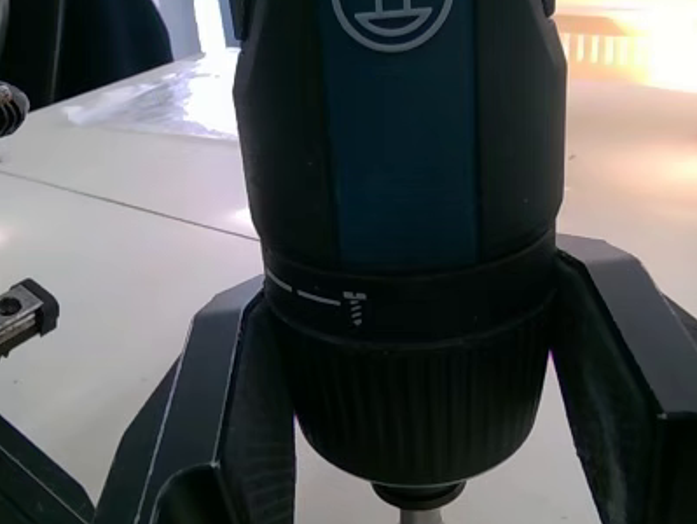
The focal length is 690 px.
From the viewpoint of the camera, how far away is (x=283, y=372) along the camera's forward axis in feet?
0.290

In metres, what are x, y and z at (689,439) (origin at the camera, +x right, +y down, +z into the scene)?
(0.031, 0.016, 0.061)

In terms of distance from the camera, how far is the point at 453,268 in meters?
0.072

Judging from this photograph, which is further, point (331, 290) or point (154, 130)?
point (154, 130)

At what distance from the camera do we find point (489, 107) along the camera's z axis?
0.067m

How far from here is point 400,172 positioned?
68mm

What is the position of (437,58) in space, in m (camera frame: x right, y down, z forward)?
(0.009, -0.020, 0.065)

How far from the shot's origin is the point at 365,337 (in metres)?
0.076

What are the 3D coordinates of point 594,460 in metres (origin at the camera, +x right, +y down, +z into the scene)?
(0.028, 0.022, 0.076)

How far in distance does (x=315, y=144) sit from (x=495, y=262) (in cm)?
2.3

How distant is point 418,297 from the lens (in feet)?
0.238

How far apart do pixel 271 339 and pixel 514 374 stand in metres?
0.030

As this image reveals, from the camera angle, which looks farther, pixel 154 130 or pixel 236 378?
pixel 154 130

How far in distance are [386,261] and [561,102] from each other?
26 mm

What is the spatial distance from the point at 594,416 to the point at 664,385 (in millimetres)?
14

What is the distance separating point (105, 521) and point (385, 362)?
33 mm

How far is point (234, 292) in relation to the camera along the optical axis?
8.9 centimetres

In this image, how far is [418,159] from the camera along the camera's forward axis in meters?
0.068

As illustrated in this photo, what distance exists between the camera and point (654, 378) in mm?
63
